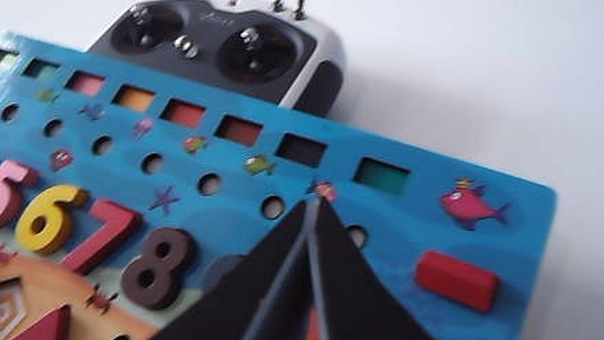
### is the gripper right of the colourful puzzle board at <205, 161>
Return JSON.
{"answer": true}

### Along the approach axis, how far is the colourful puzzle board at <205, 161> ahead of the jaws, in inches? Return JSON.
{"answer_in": 6.8}

